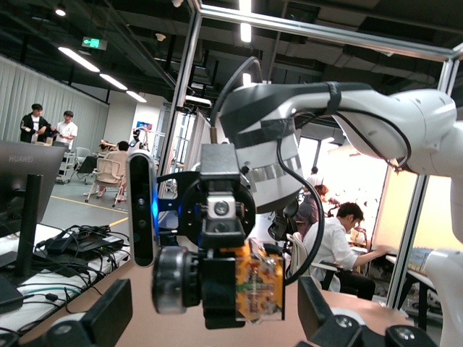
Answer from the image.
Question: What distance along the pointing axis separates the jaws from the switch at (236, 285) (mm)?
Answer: 17 millimetres

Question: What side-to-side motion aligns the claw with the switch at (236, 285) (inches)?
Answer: 0.5 inches right

